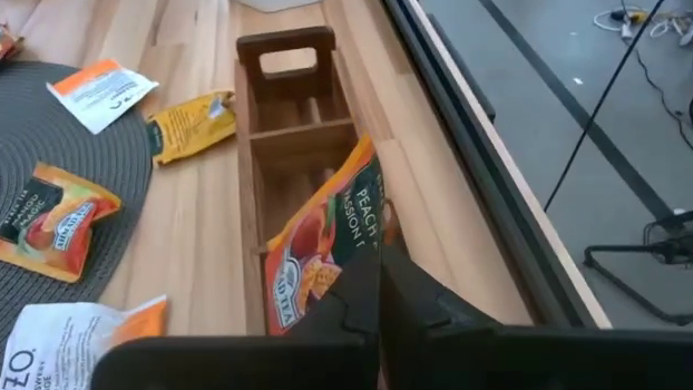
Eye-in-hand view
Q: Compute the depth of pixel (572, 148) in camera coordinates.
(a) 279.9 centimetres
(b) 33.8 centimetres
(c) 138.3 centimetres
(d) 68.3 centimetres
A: c
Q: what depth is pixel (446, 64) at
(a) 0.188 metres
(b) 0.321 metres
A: b
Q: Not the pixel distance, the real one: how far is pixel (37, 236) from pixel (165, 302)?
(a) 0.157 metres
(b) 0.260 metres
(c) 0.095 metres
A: c
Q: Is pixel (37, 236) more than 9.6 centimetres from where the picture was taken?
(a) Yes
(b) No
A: a
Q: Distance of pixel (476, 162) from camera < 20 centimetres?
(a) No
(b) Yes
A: a
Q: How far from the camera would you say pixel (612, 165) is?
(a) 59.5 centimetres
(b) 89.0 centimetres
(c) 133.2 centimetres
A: c
